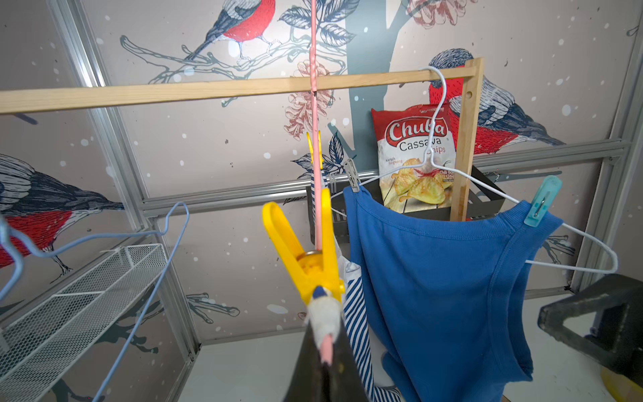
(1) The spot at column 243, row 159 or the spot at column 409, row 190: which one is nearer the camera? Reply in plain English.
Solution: Should be the spot at column 409, row 190.
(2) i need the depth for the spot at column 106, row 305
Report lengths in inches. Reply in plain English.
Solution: Roughly 14.9 inches from the viewpoint.
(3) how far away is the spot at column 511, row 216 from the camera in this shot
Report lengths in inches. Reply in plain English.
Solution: Close to 11.0 inches.
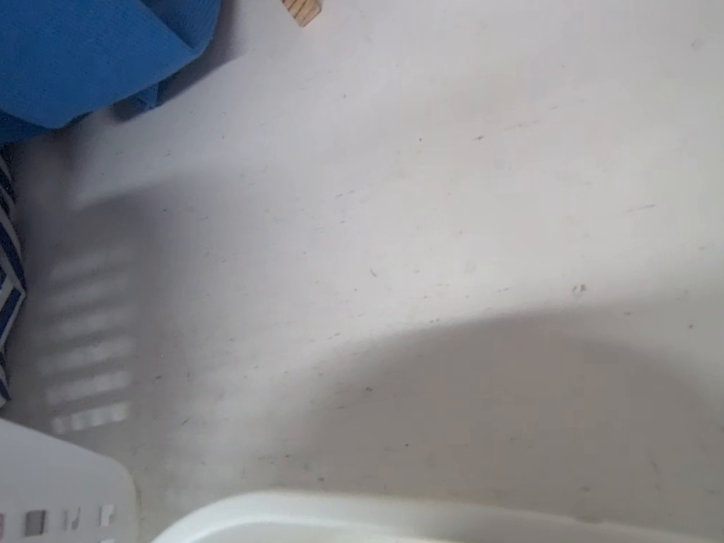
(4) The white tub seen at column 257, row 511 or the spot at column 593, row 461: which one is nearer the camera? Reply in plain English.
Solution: Should be the white tub seen at column 257, row 511.
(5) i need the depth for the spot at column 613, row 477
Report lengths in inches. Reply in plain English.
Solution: Roughly 4.7 inches from the viewpoint.
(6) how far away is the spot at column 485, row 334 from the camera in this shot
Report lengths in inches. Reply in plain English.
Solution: Close to 5.9 inches.
